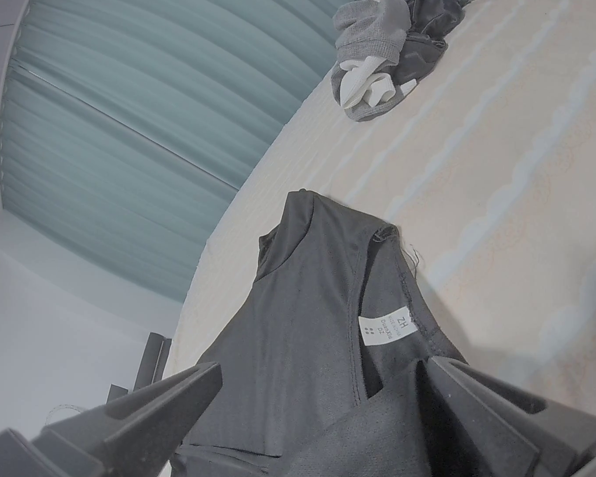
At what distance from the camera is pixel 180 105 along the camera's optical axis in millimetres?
1329

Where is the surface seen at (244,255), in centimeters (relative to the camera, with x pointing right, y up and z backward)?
(-12.8, -3.9, -53.4)

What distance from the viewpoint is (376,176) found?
0.237 meters

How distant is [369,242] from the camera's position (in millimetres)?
179

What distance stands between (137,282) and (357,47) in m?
2.795

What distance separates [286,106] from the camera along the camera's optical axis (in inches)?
55.72

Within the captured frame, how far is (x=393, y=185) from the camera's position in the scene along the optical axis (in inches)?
8.17

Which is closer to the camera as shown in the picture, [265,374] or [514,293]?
[514,293]

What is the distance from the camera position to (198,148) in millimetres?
1519

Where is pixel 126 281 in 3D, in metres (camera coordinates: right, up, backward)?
(-1.915, -0.447, -2.188)

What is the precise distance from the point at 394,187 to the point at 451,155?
6.1cm

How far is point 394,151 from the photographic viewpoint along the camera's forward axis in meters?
0.230

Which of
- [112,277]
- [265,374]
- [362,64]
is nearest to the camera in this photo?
[265,374]

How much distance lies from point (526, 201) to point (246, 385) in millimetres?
324

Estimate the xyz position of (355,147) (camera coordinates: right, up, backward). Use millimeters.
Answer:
(82, 135, -316)

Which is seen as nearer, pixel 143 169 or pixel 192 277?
pixel 143 169

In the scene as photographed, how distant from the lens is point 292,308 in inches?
9.63

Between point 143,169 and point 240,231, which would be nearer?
point 240,231

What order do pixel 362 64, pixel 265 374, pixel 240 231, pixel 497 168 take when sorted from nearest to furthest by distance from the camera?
1. pixel 497 168
2. pixel 265 374
3. pixel 362 64
4. pixel 240 231

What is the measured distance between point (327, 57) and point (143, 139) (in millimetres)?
1380

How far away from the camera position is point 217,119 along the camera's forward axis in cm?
142.0

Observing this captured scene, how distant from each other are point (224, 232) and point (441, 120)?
0.947 metres

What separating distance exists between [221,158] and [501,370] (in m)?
1.771
